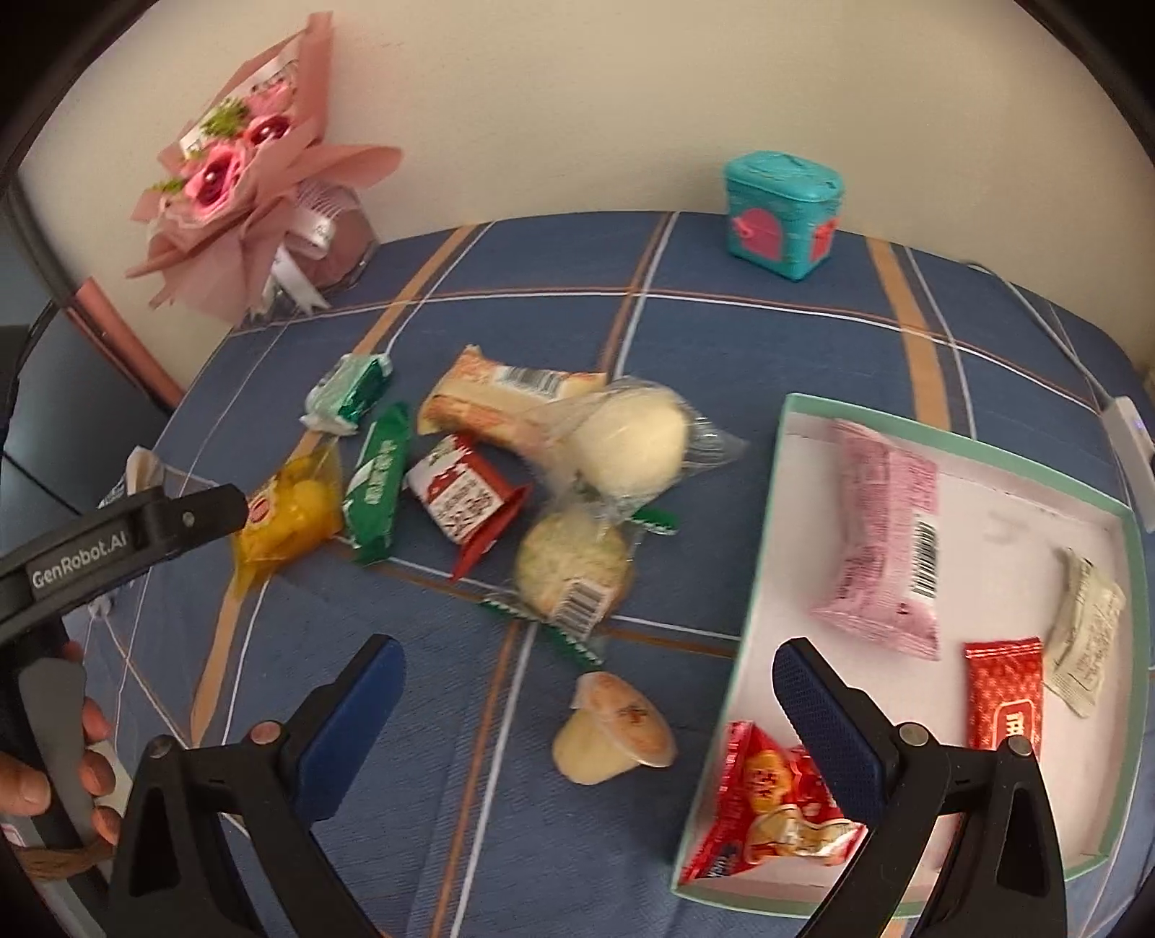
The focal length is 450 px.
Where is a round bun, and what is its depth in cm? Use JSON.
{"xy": [627, 447], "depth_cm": 18.7}
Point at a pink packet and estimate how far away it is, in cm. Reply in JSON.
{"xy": [888, 584], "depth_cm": 14.3}
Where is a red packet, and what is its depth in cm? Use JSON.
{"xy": [463, 493], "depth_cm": 21.7}
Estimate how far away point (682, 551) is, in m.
0.205
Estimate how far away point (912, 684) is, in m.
0.149
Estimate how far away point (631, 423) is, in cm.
19.0
